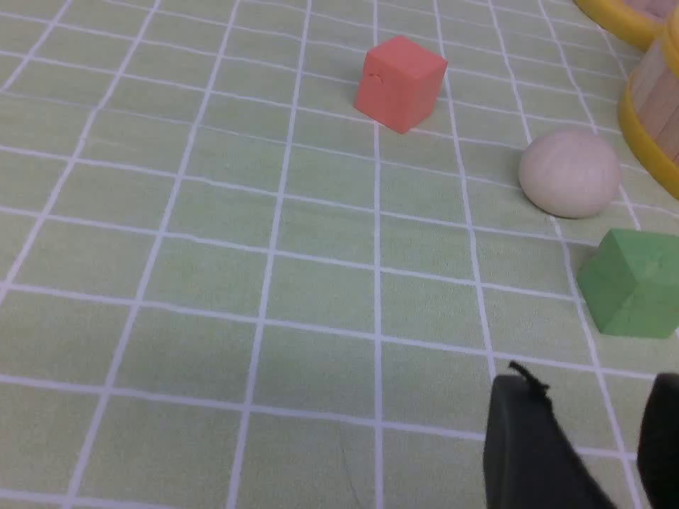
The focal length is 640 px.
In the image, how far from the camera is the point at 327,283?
274 millimetres

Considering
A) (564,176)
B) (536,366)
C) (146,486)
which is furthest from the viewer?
(564,176)

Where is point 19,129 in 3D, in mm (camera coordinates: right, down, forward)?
(-149, -58, 301)

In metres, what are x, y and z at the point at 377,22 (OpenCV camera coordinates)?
(0.028, -0.169, 0.468)

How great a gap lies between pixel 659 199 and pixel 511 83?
12.9cm

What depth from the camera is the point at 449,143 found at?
0.372 m

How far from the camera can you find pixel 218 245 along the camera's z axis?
27.6 cm

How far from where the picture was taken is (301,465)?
21.2cm

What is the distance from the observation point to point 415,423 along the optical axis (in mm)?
233

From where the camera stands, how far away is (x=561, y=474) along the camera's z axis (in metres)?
0.081

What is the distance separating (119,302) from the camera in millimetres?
243

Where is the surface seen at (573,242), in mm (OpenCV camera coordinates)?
(121, -6, 330)

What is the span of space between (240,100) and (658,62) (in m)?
0.259

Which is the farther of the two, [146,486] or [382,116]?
[382,116]

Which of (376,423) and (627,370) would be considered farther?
(627,370)

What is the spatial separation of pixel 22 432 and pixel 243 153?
0.171 metres

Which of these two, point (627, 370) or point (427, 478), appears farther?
point (627, 370)

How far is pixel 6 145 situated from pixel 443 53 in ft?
0.956

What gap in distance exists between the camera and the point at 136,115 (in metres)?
0.328

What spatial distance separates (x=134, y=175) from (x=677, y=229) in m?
0.291

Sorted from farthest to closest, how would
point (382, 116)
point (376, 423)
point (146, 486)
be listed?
point (382, 116)
point (376, 423)
point (146, 486)

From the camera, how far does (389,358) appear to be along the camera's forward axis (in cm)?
25.2

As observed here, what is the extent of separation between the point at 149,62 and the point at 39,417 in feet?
0.746
